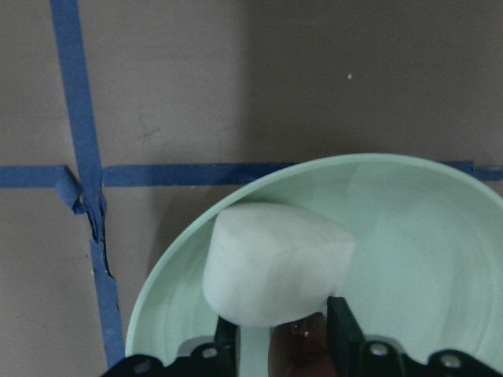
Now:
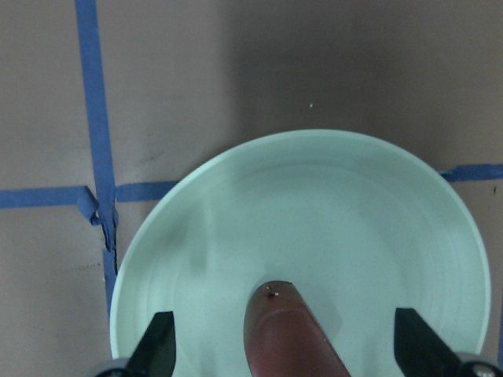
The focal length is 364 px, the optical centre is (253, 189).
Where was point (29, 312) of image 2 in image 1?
[11, 303]
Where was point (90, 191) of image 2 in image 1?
[71, 172]
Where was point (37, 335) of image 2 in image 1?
[22, 326]
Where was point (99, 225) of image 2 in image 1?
[84, 213]
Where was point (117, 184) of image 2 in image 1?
[104, 165]
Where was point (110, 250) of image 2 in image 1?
[98, 241]
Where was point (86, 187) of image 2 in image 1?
[65, 167]
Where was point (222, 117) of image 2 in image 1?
[236, 85]
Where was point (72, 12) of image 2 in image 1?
out of view
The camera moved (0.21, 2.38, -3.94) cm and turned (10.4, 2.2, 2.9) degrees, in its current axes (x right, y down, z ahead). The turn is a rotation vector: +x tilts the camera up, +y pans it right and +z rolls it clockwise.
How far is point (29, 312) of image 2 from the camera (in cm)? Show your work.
Same point in image 1: (11, 303)
Lens distortion: small
Without the rotation = (11, 303) rotated by (-10.4, -2.2, -2.9) degrees = (-23, 400)
Parallax in y = 400 − 312 = 88 px
Pixels from centre = 400 − 189 = 211 px
Depth = (focal length × move down − pixels from centre × move ahead) / parallax = (364 × 2.38 − 211 × (-3.94)) / 88 = (866.32 − (-831.34)) / 88 = 1697.66 / 88 = 19.3 cm
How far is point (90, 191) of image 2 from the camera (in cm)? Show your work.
Same point in image 1: (71, 172)
Lens distortion: small
Without the rotation = (71, 172) rotated by (-10.4, -2.2, -2.9) degrees = (52, 249)
Parallax in y = 249 − 191 = 58 px
Pixels from centre = 249 − 189 = 60 px
Depth = (focal length × move down − pixels from centre × move ahead) / parallax = (364 × 2.38 − 60 × (-3.94)) / 58 = (866.32 − (-236.4)) / 58 = 1102.72 / 58 = 19.0 cm
